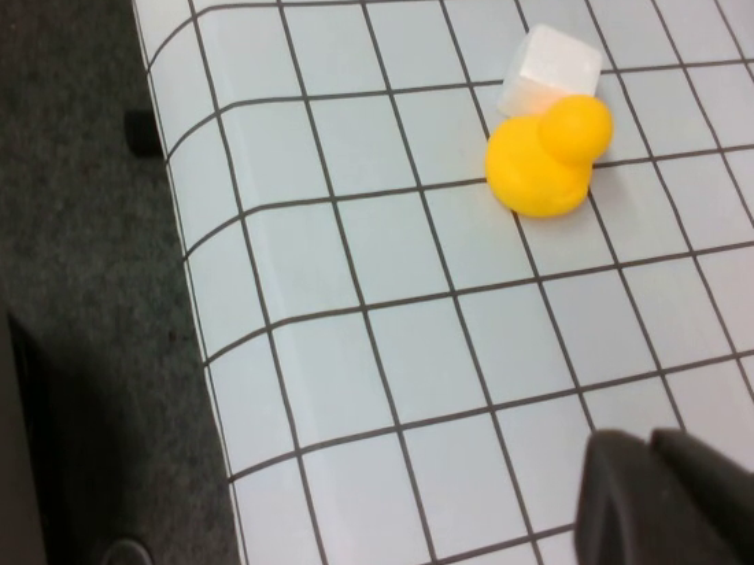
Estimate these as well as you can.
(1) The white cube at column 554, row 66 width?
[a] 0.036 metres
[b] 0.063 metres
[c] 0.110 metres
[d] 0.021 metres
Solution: [a] 0.036 metres
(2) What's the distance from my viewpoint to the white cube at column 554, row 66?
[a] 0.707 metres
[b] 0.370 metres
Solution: [b] 0.370 metres
